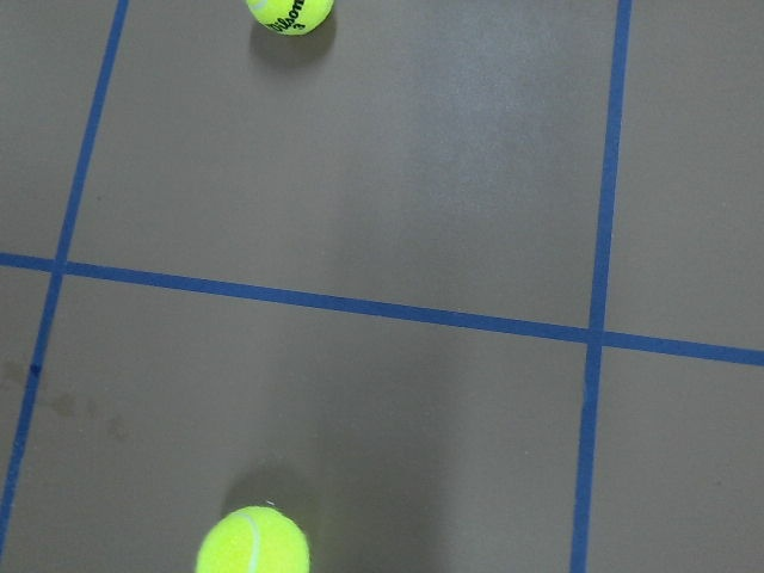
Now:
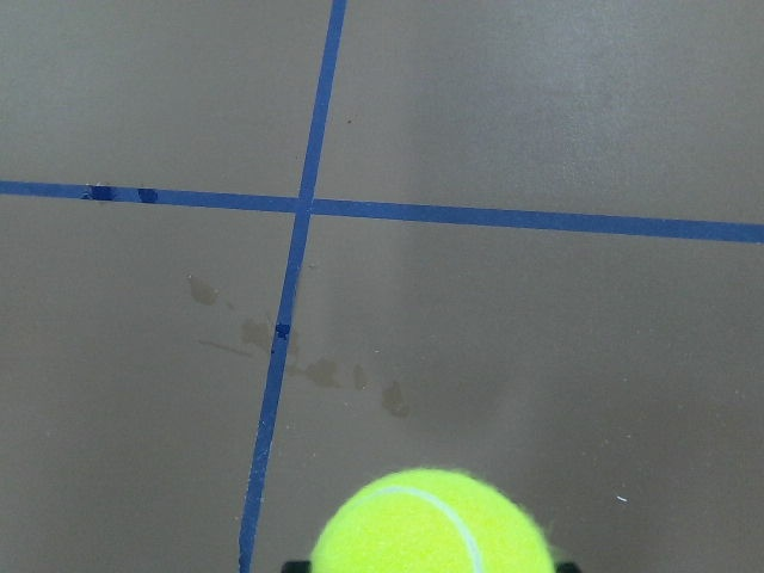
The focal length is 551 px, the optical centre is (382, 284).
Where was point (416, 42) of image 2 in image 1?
[157, 136]
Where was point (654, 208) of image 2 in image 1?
[315, 285]
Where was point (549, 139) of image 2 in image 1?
[248, 225]
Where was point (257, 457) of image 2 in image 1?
[7, 470]
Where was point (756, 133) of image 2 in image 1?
[389, 233]
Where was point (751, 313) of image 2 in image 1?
[370, 367]
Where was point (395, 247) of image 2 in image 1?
[127, 305]
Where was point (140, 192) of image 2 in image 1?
out of view
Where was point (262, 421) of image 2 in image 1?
[13, 441]
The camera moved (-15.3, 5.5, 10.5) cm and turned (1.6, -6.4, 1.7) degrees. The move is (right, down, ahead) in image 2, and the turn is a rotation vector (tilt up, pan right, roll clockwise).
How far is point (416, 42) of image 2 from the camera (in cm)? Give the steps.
Same point in image 1: (157, 136)
Lens distortion: small
Without the rotation = (157, 136) rotated by (-1.6, 6.4, -1.7) degrees = (223, 163)
Shift in x = 223 - 416 = -193 px
Pixels from centre = 223 - 382 = -159 px
Depth = (focal length · move right - pixels from centre · move ahead) / shift = (551 · (-15.3) - (-159) · 10.5) / (-193) = (-8430.3 - (-1669.5)) / (-193) = -6760.8 / (-193) = 35.0 cm
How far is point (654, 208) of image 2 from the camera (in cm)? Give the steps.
Same point in image 1: (315, 285)
Lens distortion: small
Without the rotation = (315, 285) rotated by (-1.6, 6.4, -1.7) degrees = (377, 301)
Shift in x = 377 - 654 = -277 px
Pixels from centre = 377 - 382 = -5 px
Depth = (focal length · move right - pixels from centre · move ahead) / shift = (551 · (-15.3) - (-5) · 10.5) / (-277) = (-8430.3 - (-52.5)) / (-277) = -8377.8 / (-277) = 30.2 cm
